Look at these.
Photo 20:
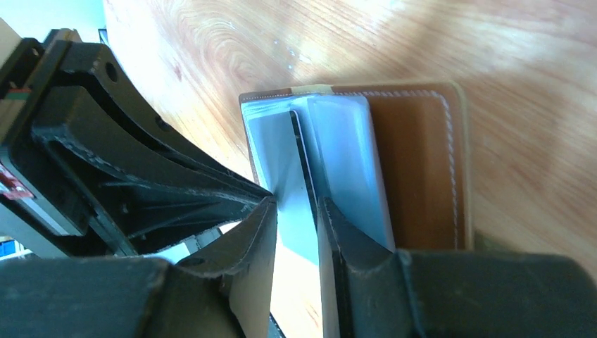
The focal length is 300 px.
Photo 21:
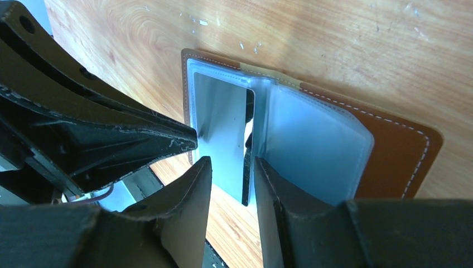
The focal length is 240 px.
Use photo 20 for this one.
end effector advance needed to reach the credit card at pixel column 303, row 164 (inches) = 0.7
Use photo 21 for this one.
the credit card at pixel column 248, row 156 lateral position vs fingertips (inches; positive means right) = +0.6
